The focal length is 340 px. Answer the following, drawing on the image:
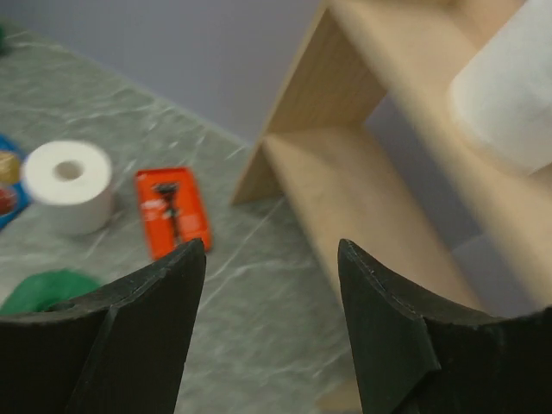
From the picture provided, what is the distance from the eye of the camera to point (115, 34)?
65.3 cm

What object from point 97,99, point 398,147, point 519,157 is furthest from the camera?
point 97,99

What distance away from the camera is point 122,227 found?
0.569 metres

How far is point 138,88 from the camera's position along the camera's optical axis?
28.71 inches

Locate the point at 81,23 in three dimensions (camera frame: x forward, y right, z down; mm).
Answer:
(660, -396, -357)

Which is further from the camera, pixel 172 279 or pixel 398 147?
pixel 398 147

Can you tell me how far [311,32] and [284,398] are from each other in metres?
0.514

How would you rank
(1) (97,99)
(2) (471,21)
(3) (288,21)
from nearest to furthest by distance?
(2) (471,21)
(3) (288,21)
(1) (97,99)

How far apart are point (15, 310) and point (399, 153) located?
0.618 m

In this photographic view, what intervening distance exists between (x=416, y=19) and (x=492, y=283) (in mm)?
490

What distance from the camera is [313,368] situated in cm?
56.4

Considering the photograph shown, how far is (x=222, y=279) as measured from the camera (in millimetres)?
586

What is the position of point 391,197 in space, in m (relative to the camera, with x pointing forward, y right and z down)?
(0.523, 0.168, -0.013)

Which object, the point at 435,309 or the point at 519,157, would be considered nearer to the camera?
the point at 435,309

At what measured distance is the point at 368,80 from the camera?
0.483 metres

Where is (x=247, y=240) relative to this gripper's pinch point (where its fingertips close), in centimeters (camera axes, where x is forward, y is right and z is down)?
(49.0, -6.2, 4.7)

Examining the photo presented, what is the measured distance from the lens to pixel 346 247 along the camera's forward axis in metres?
0.131

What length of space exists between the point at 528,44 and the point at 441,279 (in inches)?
13.37

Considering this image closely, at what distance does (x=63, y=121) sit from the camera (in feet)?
2.063

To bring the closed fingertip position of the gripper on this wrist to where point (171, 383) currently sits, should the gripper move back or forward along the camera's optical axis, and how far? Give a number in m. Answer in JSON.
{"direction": "back", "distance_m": 0.046}

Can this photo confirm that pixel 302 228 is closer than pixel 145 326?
No

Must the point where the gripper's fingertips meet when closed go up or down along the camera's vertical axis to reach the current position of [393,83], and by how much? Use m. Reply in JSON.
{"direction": "up", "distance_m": 0.123}

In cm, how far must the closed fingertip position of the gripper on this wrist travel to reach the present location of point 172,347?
5.9

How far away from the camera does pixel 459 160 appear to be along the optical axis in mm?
256

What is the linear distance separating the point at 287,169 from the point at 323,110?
10.9cm

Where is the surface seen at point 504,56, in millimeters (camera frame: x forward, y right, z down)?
(233, 155, -104)

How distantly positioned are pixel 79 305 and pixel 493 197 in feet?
0.868
